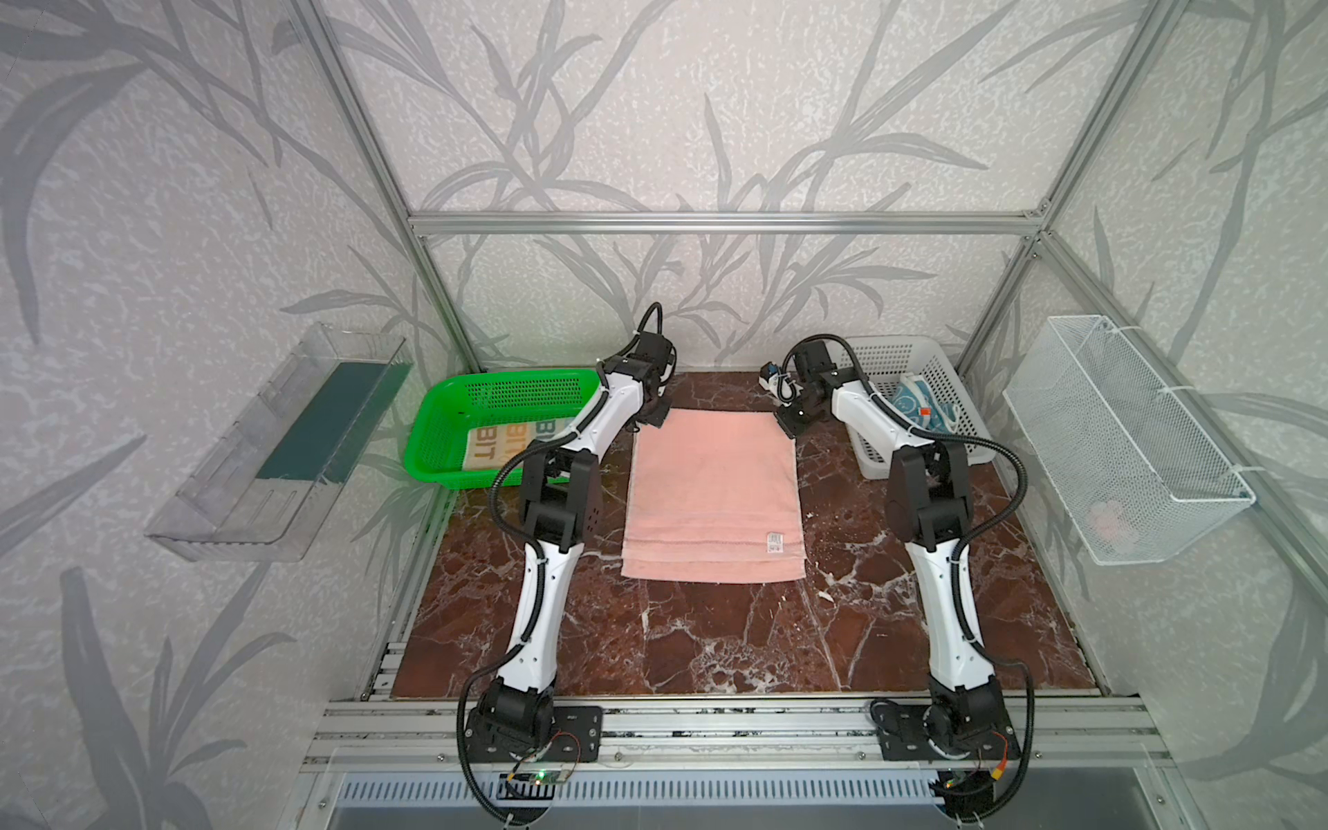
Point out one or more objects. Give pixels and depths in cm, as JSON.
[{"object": "aluminium cage frame", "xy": [425, 227], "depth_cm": 95.5}, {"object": "white wire mesh basket", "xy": [1133, 492], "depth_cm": 77.6}]
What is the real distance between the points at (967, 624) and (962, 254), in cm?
74.8
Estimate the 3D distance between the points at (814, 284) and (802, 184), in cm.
22.7
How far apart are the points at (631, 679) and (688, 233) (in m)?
0.81
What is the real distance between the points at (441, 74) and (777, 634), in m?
1.04
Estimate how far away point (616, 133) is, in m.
0.87
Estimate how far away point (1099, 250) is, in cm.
86.9
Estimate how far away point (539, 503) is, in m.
0.65
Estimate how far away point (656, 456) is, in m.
1.04
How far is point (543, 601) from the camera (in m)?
0.65
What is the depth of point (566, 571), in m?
0.67
